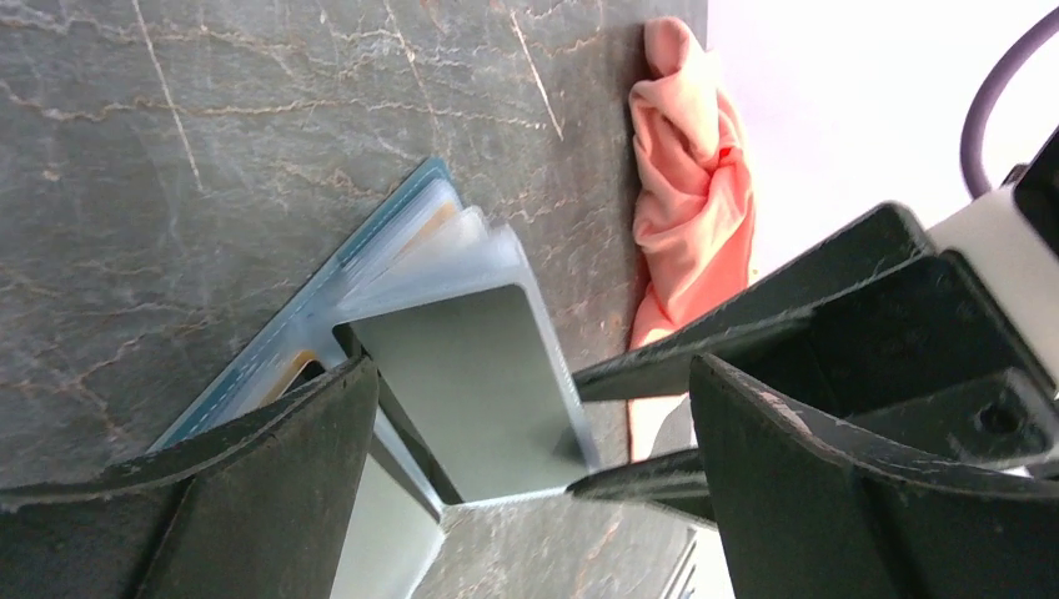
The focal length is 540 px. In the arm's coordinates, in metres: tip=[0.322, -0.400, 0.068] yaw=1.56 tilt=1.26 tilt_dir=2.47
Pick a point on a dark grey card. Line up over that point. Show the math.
Dark grey card: at (468, 412)
Going straight down, the gripper lands at: (513, 367)
Error right in the picture ≈ 0.001 m
Error up in the picture ≈ -0.014 m
Picture right, in the arm's axes = (cos(yaw), sin(yaw)) = (cos(1.56), sin(1.56)) = (0.011, 1.000)
Picture up, in the arm's axes = (-sin(yaw), cos(yaw)) = (-1.000, 0.011)
Move = error right × picture right + error up × picture up = 0.001 × (0.011, 1.000) + (-0.014) × (-1.000, 0.011) = (0.014, 0.001) m
Goal = tip + move = (0.322, -0.400) + (0.014, 0.001) = (0.336, -0.399) m
Distance to move = √(0.014² + 0.001²) = 0.014 m
Already lined up (within 0.02 m)? 0.014 < 0.02, so yes
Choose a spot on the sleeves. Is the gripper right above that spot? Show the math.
Sleeves: at (426, 237)
Going straight down, the gripper lands at: (513, 367)
Error right in the picture ≈ 0.002 m
Error up in the picture ≈ 0.038 m
Picture right, in the arm's axes = (cos(yaw), sin(yaw)) = (cos(1.56), sin(1.56)) = (0.011, 1.000)
Picture up, in the arm's axes = (-sin(yaw), cos(yaw)) = (-1.000, 0.011)
Move = error right × picture right + error up × picture up = 0.002 × (0.011, 1.000) + 0.038 × (-1.000, 0.011) = (-0.038, 0.002) m
Goal = tip + move = (0.322, -0.400) + (-0.038, 0.002) = (0.284, -0.398) m
Distance to move = √((-0.038)² + 0.002²) = 0.038 m
Lined up (within 0.02 m)? 0.038 ≥ 0.02, so no
